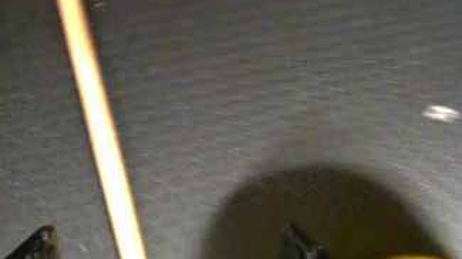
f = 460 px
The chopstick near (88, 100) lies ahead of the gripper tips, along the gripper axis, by 6.4 cm.
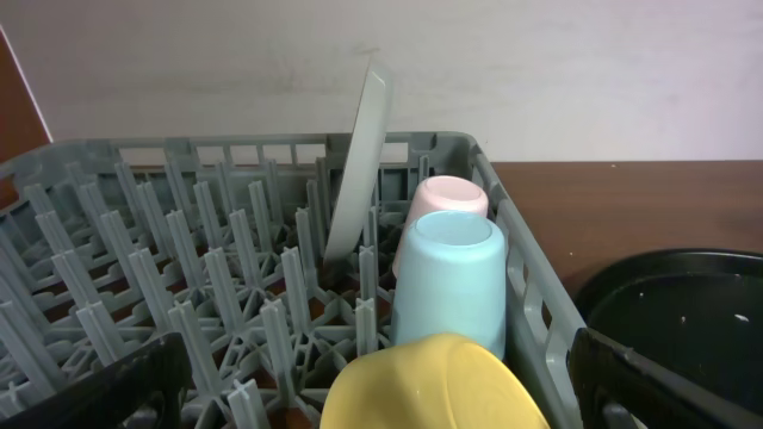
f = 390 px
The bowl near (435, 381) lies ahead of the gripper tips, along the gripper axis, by 3.1 cm.
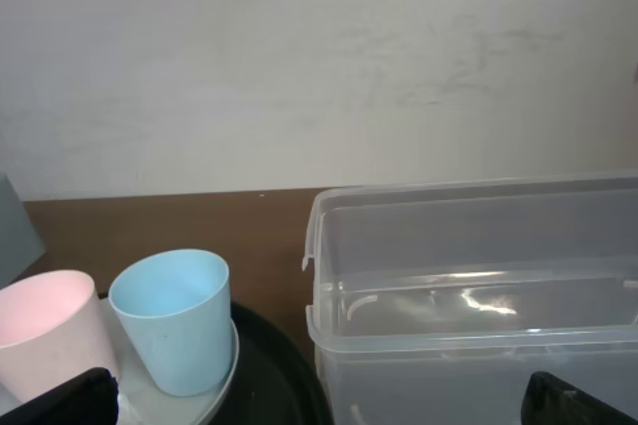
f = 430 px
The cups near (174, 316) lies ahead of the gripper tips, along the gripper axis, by 13.6 cm.
